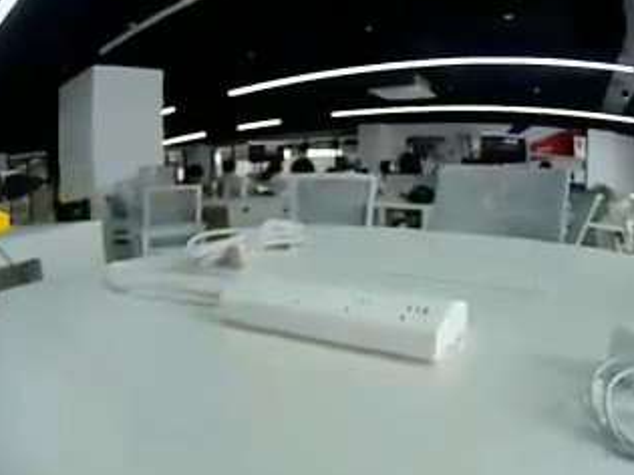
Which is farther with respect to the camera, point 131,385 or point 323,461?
point 131,385

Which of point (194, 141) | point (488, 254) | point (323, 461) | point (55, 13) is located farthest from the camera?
point (194, 141)

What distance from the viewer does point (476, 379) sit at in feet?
0.80

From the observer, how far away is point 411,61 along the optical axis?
429.8 centimetres

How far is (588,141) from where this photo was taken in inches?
160.83

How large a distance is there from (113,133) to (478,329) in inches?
188.69

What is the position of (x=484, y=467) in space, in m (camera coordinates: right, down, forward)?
(0.075, 0.098, 0.156)

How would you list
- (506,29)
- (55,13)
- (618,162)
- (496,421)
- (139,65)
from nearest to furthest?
1. (496,421)
2. (55,13)
3. (506,29)
4. (618,162)
5. (139,65)

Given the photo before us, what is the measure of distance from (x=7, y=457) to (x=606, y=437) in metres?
0.31

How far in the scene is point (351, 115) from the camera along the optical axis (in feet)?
15.96

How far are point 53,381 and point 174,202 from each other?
9.808ft

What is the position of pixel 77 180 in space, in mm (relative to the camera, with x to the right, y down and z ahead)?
(-2734, -776, 4350)

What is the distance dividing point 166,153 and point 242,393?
5.33 metres

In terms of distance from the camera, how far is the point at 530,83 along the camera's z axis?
4245mm

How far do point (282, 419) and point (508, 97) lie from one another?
5058mm

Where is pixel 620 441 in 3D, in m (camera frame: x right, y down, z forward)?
(0.151, 0.092, 0.151)

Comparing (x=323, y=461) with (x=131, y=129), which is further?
(x=131, y=129)

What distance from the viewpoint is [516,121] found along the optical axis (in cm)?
437.9

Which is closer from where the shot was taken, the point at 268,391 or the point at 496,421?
the point at 496,421

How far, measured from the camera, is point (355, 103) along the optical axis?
189.74 inches

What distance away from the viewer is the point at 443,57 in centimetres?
413.0

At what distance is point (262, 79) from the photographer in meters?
4.88

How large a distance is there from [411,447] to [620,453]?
111mm
